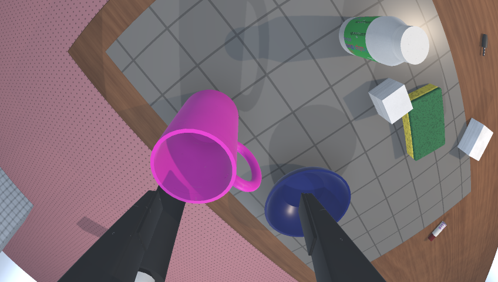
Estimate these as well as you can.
The sponge at (424, 122), left or right of the fingertips, and how much? I need it in centimetres.
Right by 24.5 cm.
Still short of the mug after the jaws advance 20 cm straight ahead? Return a boolean.
False
For alignment with the spot at (224, 50), how should the TCP move sideways and vertically in the tool frame? I need it in centimetres.
Left by 1.4 cm, up by 7.2 cm.
